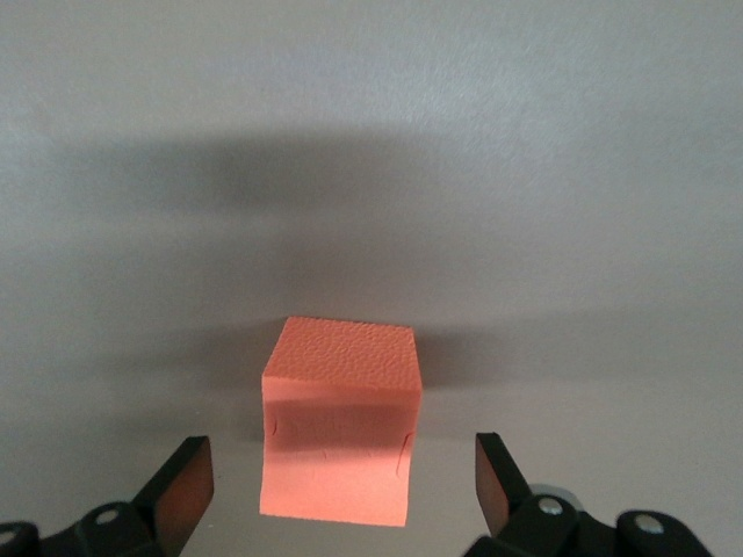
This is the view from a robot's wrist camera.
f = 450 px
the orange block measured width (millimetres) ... 55
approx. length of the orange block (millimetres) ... 81
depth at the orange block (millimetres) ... 160
